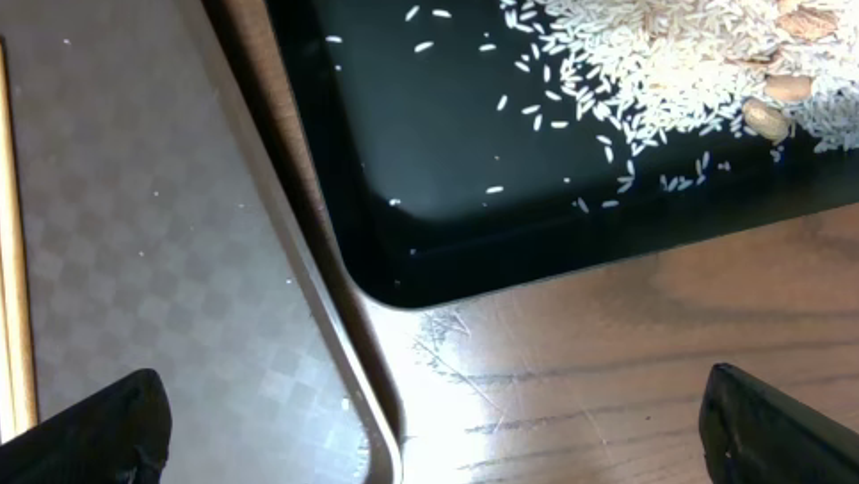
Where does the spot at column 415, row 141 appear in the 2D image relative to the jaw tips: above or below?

In the 2D image, the spot at column 415, row 141 is above the jaw tips.

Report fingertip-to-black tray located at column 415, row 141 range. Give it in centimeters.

15.3 centimetres away.

